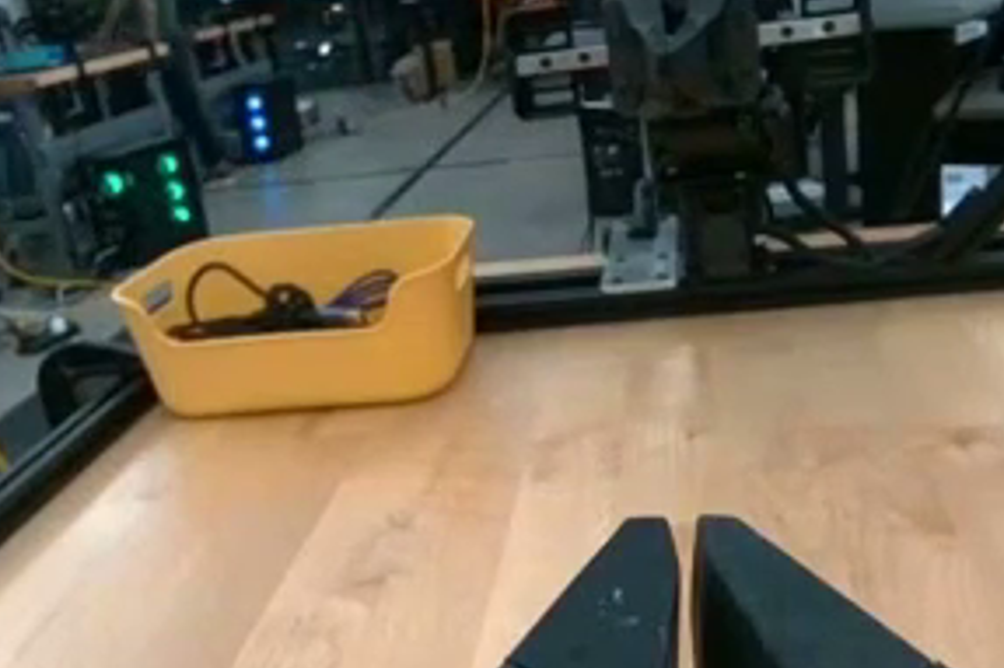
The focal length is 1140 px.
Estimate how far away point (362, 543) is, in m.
0.507
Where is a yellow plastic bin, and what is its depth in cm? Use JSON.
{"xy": [383, 361], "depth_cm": 64.4}
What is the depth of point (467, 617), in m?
0.440
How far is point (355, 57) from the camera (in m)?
5.707
